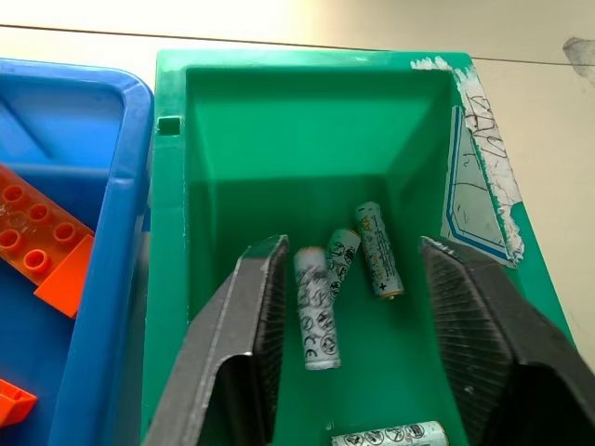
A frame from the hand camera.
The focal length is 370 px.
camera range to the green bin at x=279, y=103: 15.4 cm
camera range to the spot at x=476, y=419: 6.7 cm
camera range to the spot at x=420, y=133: 17.8 cm
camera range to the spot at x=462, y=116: 14.5 cm
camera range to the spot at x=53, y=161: 19.2 cm
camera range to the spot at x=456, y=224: 15.2 cm
